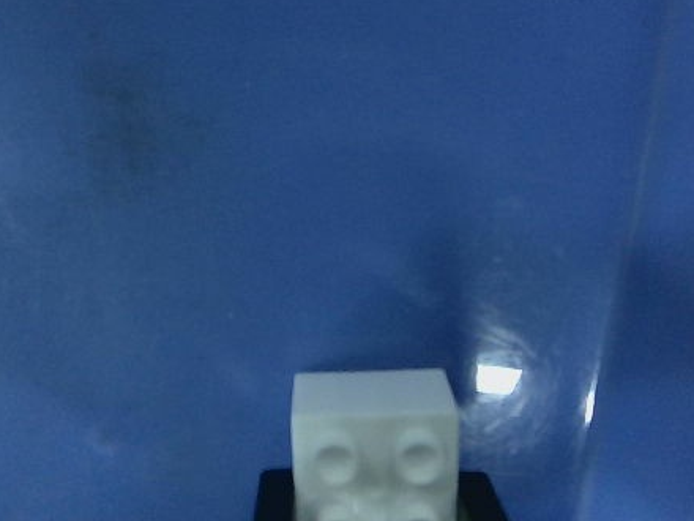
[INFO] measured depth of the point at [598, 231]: 6.2 inches
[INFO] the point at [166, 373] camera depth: 6.0 inches
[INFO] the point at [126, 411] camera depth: 6.1 inches
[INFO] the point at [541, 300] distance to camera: 6.3 inches
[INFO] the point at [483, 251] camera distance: 6.1 inches
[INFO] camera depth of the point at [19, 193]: 5.5 inches
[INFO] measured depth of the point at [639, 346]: 6.4 inches
